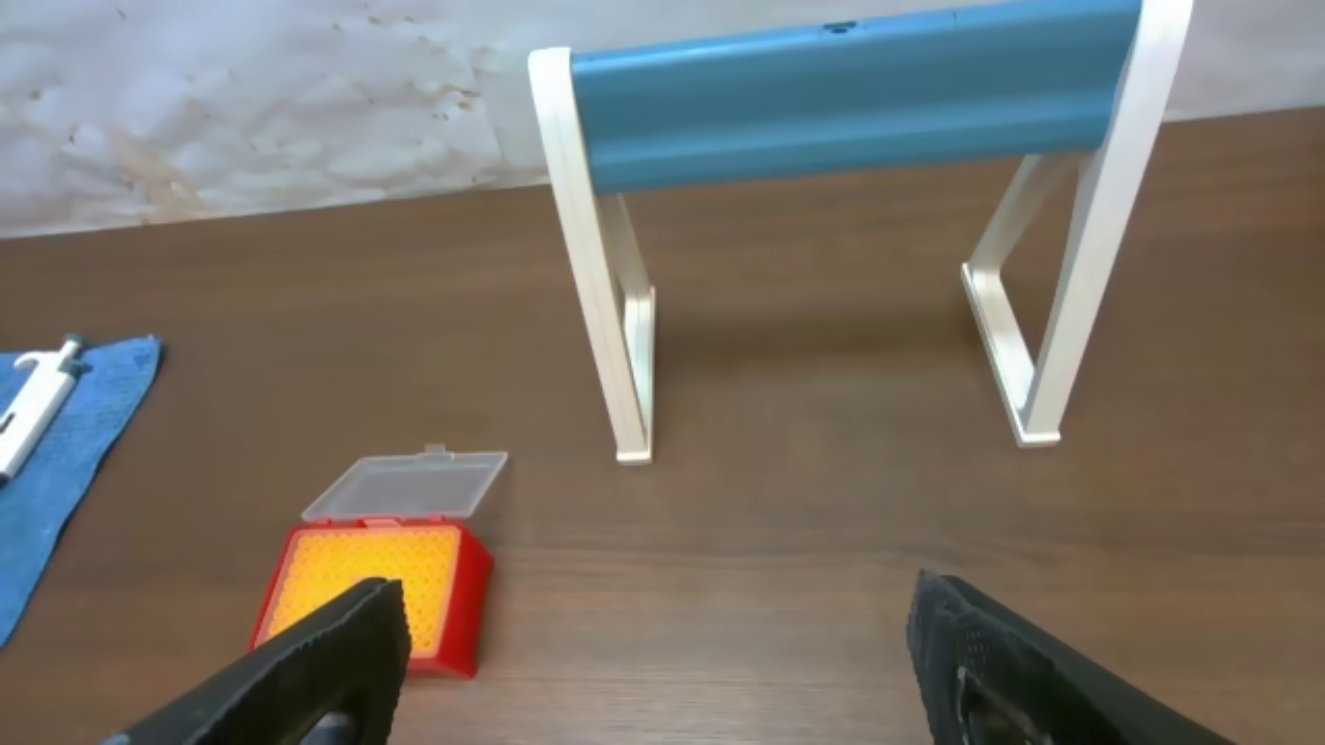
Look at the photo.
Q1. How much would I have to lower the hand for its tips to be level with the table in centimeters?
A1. 34.8

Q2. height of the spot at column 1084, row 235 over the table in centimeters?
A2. 16.5

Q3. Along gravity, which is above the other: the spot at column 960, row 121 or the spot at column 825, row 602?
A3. spot at column 960, row 121

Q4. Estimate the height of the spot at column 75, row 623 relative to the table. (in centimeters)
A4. 0.0

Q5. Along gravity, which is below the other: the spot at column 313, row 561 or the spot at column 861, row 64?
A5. spot at column 313, row 561

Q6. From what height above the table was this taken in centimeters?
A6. 44.6

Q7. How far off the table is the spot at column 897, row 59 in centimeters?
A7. 25.9

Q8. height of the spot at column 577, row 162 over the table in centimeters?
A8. 22.9

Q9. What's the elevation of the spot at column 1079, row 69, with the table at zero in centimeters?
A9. 24.6

